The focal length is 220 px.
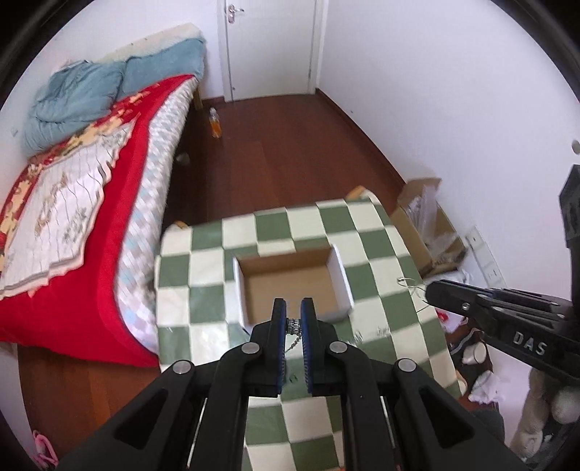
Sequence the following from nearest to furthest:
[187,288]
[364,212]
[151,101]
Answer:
1. [187,288]
2. [364,212]
3. [151,101]

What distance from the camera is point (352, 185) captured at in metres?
1.22

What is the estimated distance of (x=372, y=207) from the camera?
0.53m

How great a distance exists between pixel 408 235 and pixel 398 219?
87 mm

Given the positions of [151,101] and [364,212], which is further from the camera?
[151,101]

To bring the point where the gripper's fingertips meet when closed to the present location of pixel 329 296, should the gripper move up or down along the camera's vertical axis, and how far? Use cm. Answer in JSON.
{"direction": "down", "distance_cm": 6.0}

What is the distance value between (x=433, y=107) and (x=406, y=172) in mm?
433

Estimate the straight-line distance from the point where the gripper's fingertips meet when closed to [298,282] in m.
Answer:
0.29

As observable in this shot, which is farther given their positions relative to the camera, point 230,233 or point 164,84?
point 164,84

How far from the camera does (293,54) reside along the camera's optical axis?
1.51 metres

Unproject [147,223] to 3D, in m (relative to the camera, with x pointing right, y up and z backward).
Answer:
(-0.371, 0.059, -0.485)

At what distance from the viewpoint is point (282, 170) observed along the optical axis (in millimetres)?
1247

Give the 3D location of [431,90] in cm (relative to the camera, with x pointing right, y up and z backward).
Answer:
(66.0, 73.8, -70.0)

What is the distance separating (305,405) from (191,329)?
0.24 metres

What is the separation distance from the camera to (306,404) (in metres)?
0.30

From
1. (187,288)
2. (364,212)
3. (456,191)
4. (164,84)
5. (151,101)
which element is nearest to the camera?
(187,288)

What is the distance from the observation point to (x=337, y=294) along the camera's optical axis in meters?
0.39

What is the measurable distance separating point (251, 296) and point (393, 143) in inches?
48.53

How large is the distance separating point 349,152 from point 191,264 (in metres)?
1.32

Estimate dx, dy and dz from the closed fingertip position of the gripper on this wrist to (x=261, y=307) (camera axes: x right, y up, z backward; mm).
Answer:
(-55, -77, -262)

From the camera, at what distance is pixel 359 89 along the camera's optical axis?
126.2 centimetres

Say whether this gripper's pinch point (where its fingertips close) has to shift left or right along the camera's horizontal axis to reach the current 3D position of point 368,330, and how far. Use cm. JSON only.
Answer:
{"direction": "right", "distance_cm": 14.3}

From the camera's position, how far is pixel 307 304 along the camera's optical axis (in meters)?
0.12

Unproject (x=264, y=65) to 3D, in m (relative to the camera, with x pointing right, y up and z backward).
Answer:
(-0.254, 1.679, -1.559)

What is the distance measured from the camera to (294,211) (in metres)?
0.51

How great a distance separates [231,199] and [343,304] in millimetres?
909

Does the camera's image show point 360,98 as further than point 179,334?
Yes
